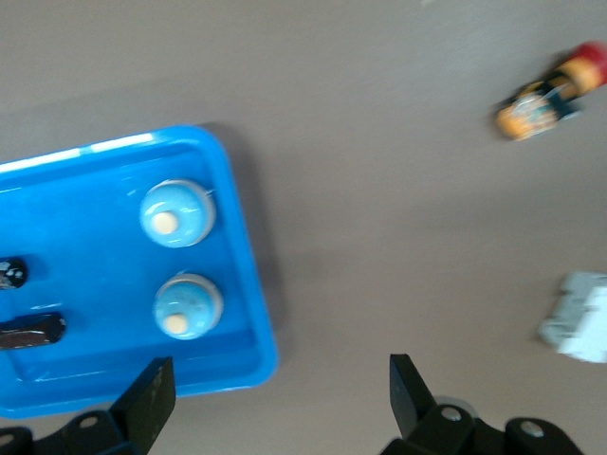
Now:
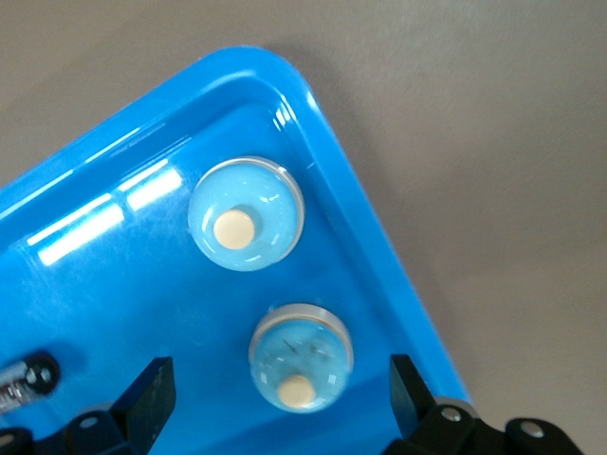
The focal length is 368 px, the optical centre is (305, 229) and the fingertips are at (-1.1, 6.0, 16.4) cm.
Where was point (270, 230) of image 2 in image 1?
[184, 228]
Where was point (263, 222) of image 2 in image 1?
[181, 223]
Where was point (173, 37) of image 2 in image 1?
[159, 99]
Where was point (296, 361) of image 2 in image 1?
[182, 306]
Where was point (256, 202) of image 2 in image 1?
[180, 211]
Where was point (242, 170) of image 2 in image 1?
[178, 190]
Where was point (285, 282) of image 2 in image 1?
[190, 259]
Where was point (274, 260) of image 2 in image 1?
[185, 245]
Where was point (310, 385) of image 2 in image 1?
[186, 323]
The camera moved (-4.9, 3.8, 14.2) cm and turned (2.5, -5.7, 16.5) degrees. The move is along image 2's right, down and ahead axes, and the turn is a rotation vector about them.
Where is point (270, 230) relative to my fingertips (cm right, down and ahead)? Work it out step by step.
Match in image 1: (184, 228)
Lens distortion: small
Without the rotation = (184, 228) rotated by (-2.5, 5.7, -16.5) degrees = (229, 272)
Shift in y = 272 - 230 = 42 px
Pixels from centre = 272 - 229 = 43 px
Depth = (focal length × move down - pixels from centre × move ahead) / shift = (368 × 3.8 - 43 × 14.2) / 42 = (1398.4 - 610.6) / 42 = 787.8 / 42 = 18.8 cm
Right of the camera = (x - centre x) × depth / focal length = (270 - 305) × 18.8 / 368 = -1.8 cm
Down from the camera = (y - centre y) × depth / focal length = (230 - 229) × 18.8 / 368 = 0.1 cm
Offset = (right, down, depth) - fingertips = (-1.8, 0.1, 18.8) - (-1.1, 6.0, 16.4) = (-0.7, -5.9, 2.4) cm
Between the fingers? no
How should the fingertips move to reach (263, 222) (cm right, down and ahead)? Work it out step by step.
Match in image 1: (181, 223)
Lens distortion: small
Without the rotation = (181, 223) rotated by (-2.5, 5.7, -16.5) degrees = (225, 268)
Shift in y = 268 - 222 = 46 px
Pixels from centre = 268 - 229 = 39 px
Depth = (focal length × move down - pixels from centre × move ahead) / shift = (368 × 3.8 - 39 × 14.2) / 46 = (1398.4 - 553.8) / 46 = 844.6 / 46 = 18.4 cm
Right of the camera = (x - centre x) × depth / focal length = (263 - 305) × 18.4 / 368 = -2.1 cm
Down from the camera = (y - centre y) × depth / focal length = (222 - 229) × 18.4 / 368 = -0.3 cm
Offset = (right, down, depth) - fingertips = (-2.1, -0.3, 18.4) - (-1.1, 6.0, 16.4) = (-1.0, -6.3, 2.0) cm
Between the fingers? no
